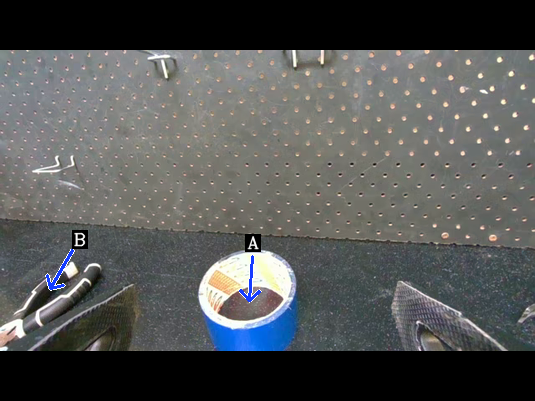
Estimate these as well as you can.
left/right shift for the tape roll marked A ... 0.021 m to the left
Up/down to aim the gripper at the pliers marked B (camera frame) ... Down
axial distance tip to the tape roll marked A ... 0.137 m
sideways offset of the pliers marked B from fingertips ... 0.266 m to the left
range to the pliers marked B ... 0.331 m
